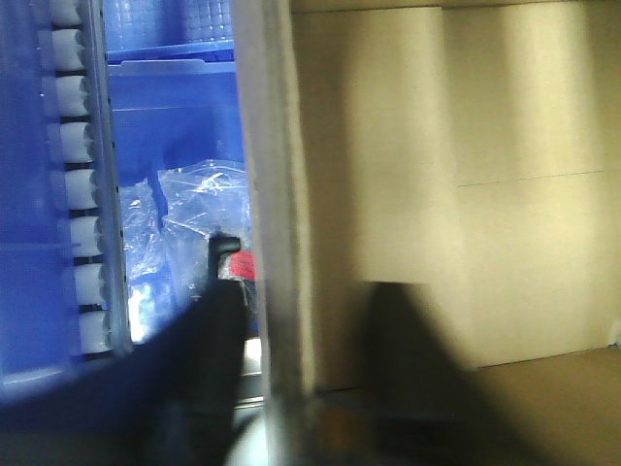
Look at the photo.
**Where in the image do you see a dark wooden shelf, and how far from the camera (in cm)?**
I can't find the dark wooden shelf in this picture.

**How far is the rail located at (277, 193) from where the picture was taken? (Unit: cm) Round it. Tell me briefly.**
Roughly 9 centimeters.

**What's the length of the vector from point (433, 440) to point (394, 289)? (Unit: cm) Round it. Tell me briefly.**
Approximately 4 centimeters.

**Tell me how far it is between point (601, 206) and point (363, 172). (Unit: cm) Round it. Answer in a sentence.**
They're about 17 centimeters apart.

